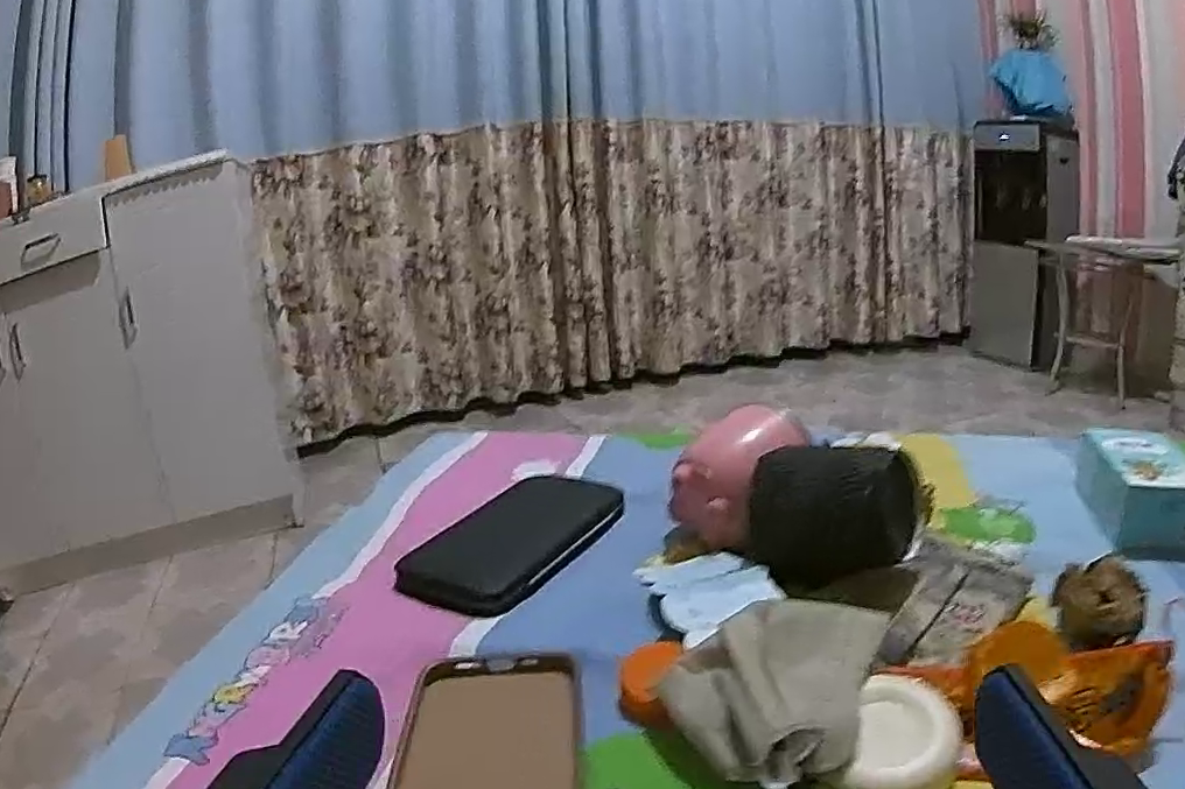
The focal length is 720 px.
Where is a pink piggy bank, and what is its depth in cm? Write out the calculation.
Position in the image: (733, 472)
Endpoints: (685, 533), (771, 408)
Size in the image = sqrt((771 - 685)^2 + (533 - 408)^2) = 152 px
True size: about 8.9 cm
Distance = focal length * true size / size in the image = 720 * 8.9 / 152 = 42.2 cm
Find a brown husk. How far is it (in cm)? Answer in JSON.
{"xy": [1099, 600], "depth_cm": 29.3}
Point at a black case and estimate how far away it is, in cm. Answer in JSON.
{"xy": [511, 543], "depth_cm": 41.3}
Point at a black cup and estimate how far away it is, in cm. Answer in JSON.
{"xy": [833, 513], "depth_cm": 33.3}
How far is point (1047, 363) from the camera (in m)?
2.614
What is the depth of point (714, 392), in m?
2.516
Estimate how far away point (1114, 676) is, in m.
0.249
